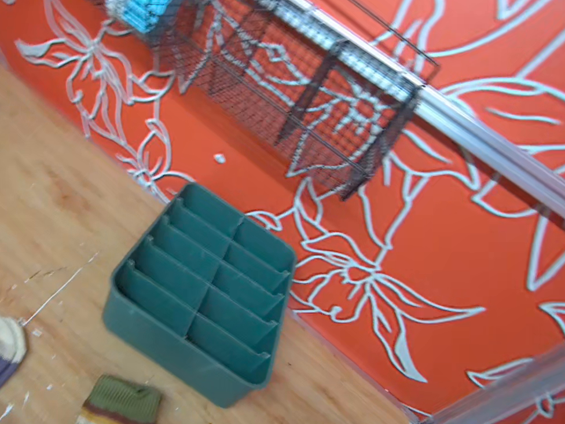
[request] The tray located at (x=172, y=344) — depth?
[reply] 46.1 cm
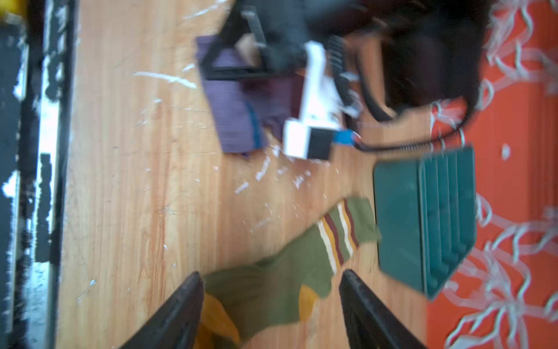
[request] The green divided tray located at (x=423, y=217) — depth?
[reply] 31.3 cm
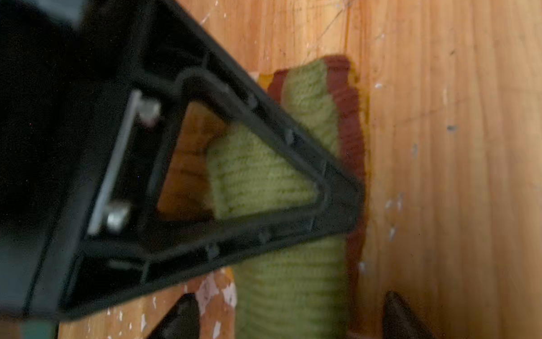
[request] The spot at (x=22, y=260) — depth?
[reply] 6.1 cm
